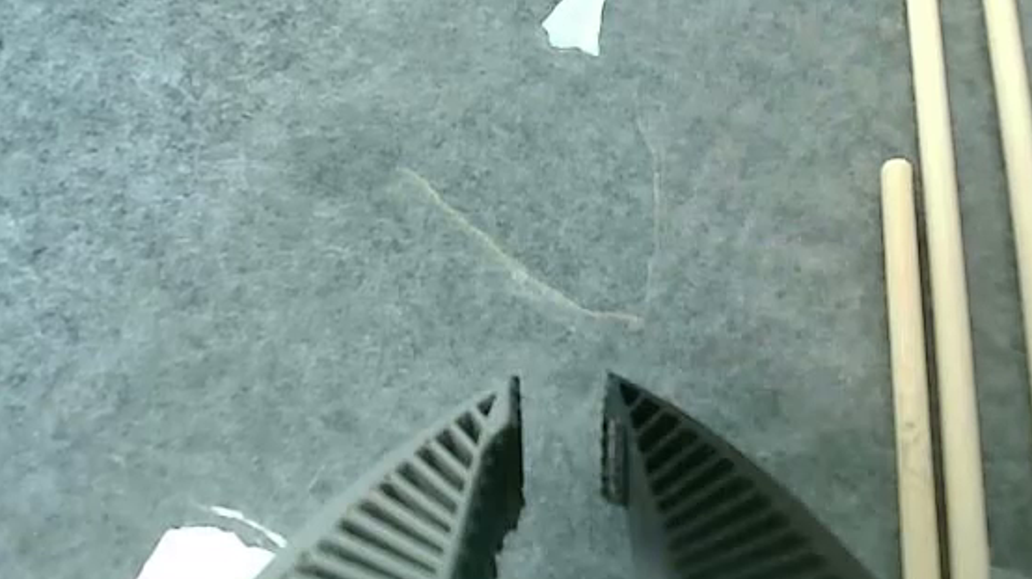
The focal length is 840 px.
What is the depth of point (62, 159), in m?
0.174
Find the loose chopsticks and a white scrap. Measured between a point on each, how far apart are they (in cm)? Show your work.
Loose chopsticks: at (947, 283), depth ≈ 15.5 cm
White scrap: at (578, 17), depth ≈ 17.8 cm
Offset across the image ≈ 8.8 cm
Depth offset = 17.8 − 15.5 = 2.3 cm
Total distance = √(offset across the image² + depth offset²) = √(8.8² + 2.3²) = 9.1 cm
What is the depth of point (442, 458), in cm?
10.6
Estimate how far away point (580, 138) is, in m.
0.171
